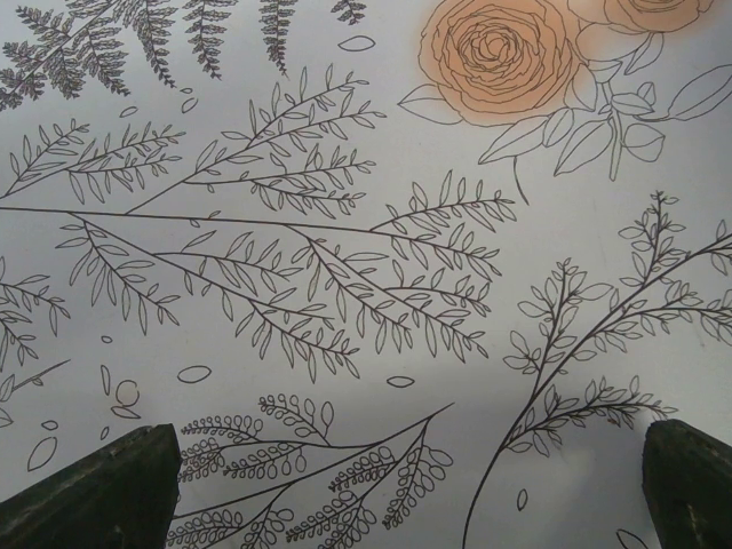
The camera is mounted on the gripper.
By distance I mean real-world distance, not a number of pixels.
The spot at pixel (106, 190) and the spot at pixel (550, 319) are 113 mm apart.
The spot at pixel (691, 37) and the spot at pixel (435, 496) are 120 mm apart.
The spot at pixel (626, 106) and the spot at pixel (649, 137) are 9 mm apart.
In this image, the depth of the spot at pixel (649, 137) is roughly 108 mm.
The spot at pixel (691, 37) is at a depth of 111 mm.
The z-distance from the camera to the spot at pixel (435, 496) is 100 mm.
